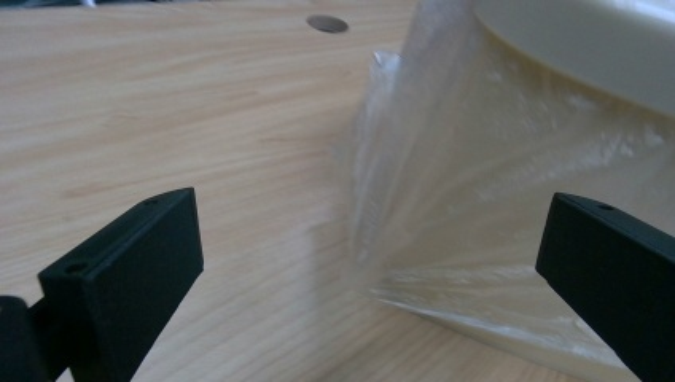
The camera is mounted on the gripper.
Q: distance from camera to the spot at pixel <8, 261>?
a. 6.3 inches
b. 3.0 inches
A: a
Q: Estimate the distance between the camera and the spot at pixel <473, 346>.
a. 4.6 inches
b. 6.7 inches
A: b
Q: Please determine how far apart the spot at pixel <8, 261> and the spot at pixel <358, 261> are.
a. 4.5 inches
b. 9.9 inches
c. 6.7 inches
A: c
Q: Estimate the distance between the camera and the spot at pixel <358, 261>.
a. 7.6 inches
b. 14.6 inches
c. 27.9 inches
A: a
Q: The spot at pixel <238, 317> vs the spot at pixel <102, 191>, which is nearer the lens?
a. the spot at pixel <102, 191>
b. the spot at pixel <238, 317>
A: b
